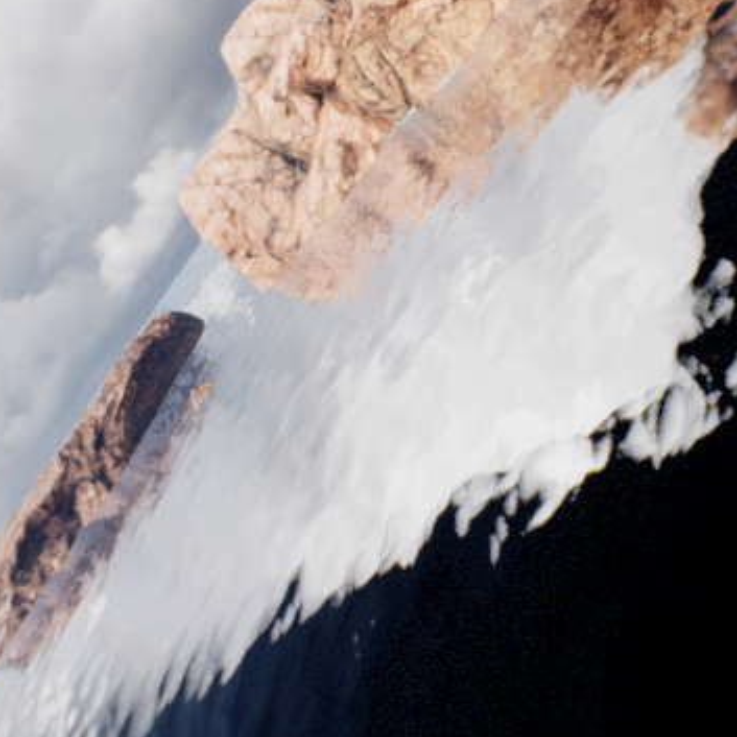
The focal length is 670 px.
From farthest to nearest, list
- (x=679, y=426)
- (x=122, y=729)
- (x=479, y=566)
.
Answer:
1. (x=122, y=729)
2. (x=479, y=566)
3. (x=679, y=426)

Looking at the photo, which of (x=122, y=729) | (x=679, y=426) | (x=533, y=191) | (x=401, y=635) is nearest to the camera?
(x=679, y=426)

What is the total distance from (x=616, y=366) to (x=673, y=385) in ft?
15.4

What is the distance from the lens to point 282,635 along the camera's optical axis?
5866 centimetres

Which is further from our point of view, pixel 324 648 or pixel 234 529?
pixel 234 529

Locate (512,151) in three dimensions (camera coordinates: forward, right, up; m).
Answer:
(71.32, 16.21, 24.39)

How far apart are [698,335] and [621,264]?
1015 centimetres

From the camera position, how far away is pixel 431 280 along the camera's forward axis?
234 feet

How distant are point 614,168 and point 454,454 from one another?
85.2 ft

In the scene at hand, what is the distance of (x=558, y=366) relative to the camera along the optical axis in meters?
45.3

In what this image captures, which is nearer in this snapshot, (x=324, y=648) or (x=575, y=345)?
(x=575, y=345)

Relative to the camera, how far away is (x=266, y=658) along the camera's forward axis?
59064 mm

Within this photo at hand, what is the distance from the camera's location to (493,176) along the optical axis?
71954mm

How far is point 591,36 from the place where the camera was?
228ft

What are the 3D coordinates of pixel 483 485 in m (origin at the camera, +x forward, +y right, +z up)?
(45.88, 7.63, -7.25)

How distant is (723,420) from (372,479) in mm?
32281

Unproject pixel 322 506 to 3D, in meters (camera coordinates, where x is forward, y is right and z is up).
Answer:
(64.93, -4.13, -12.08)

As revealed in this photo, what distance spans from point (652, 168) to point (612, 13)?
32289mm

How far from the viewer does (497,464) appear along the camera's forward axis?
45630mm

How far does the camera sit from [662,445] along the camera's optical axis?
3489 cm

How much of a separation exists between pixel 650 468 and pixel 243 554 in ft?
167

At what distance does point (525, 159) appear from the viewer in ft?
221

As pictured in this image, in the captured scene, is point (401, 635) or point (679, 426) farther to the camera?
point (401, 635)
